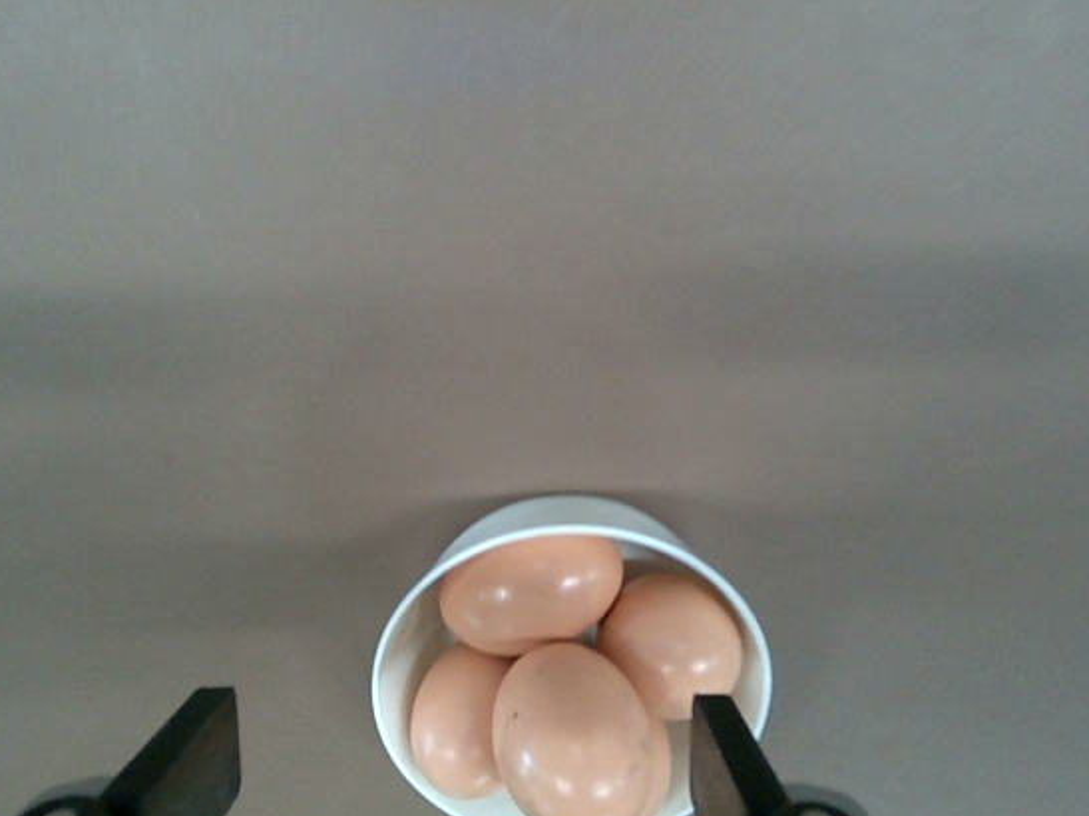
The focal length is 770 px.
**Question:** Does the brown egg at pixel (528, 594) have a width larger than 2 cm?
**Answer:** Yes.

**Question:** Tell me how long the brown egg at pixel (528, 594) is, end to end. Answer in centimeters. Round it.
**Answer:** 6 cm.

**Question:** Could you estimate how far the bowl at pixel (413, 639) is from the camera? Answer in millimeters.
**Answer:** 245 mm.

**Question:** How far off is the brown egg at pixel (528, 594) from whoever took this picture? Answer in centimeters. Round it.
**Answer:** 22 cm.

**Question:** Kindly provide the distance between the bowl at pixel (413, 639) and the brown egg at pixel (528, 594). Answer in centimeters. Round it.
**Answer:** 5 cm.

